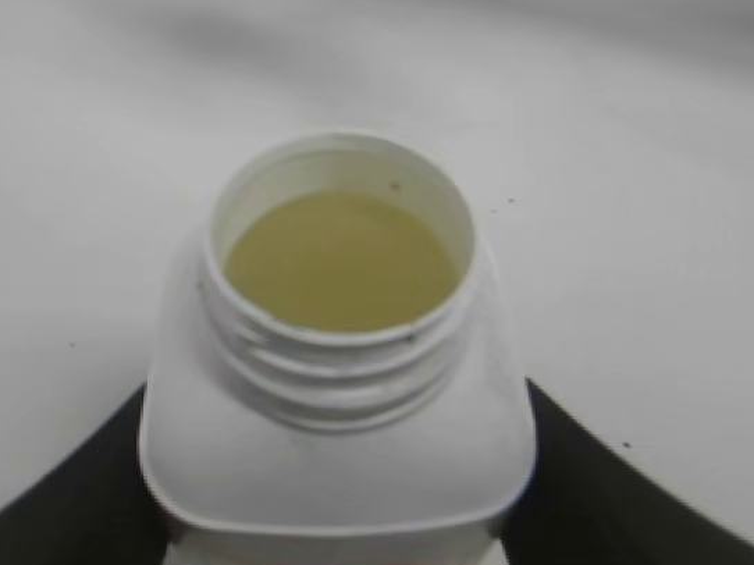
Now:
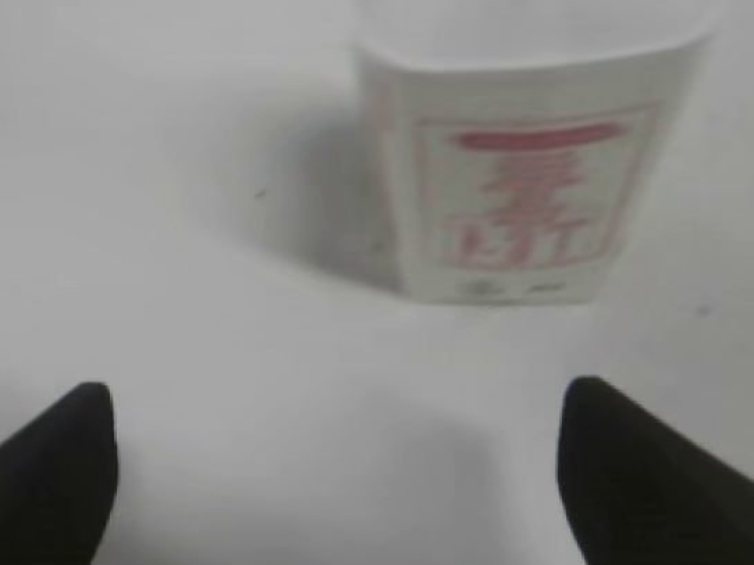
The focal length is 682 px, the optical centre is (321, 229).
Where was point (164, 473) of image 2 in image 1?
out of view
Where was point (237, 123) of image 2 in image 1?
[77, 385]
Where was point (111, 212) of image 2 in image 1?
out of view
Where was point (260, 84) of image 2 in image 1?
[112, 340]
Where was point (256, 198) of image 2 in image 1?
hidden
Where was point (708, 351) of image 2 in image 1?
out of view
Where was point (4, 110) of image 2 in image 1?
out of view
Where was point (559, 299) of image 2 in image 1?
out of view
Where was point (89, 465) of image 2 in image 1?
on the gripper
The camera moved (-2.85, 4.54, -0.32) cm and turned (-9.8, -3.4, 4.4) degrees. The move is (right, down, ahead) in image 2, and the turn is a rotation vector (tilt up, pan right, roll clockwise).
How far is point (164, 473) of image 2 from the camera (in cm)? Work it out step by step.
Match in image 1: out of view, so can't triangulate
Depth by eye ≈ 15.2 cm
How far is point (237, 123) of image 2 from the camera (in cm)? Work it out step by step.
Match in image 1: (77, 385)
Lens distortion: small
With the camera's turn undone = (77, 385) rotated by (9.8, 3.4, -4.4) degrees = (135, 280)
Disparity in y = 280 - 123 = 157 px
Pixels from centre = 280 - 229 = 51 px
Depth = (focal length · move down - pixels from centre · move ahead) / disparity = (682 · 4.54 - 51 · (-0.32)) / 157 = (3096.28 - (-16.32)) / 157 = 3112.6 / 157 = 19.8 cm
